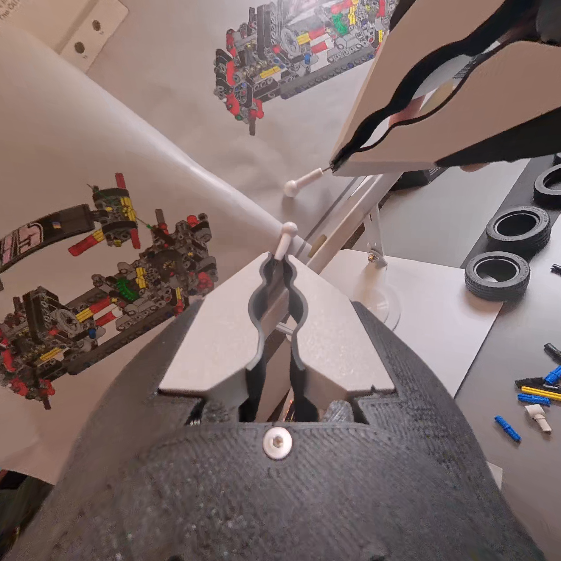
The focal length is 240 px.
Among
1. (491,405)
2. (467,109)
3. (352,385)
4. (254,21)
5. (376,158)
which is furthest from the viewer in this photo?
(491,405)

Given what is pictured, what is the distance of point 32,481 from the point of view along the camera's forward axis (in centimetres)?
241.7

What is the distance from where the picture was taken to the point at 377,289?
11.84 inches

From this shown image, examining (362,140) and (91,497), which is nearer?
(91,497)

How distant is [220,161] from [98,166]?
0.217 feet

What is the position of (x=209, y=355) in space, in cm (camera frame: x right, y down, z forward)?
(-2.2, 2.3, 7.4)

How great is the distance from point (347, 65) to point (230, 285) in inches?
6.55

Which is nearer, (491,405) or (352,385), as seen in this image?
(352,385)

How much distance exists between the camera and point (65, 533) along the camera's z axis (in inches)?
1.53

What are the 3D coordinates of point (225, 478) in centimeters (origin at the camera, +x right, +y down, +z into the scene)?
(-1.0, 3.7, 4.5)

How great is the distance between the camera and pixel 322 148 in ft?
0.524

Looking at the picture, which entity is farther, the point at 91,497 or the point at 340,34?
the point at 340,34

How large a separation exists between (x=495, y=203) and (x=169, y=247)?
1.115 ft

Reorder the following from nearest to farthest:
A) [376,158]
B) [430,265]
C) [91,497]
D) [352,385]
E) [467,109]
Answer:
1. [91,497]
2. [352,385]
3. [467,109]
4. [376,158]
5. [430,265]

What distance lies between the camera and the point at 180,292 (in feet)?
0.486

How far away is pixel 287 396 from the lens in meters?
0.317

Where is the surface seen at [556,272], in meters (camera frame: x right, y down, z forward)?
(0.235, -0.007, 0.206)

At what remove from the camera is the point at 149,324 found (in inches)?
5.87

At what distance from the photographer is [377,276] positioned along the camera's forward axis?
312 millimetres

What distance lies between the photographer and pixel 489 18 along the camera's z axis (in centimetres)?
7.9

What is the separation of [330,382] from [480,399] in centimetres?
20.8

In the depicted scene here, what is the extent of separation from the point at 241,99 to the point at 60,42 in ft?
0.353

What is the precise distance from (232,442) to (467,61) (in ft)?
0.581
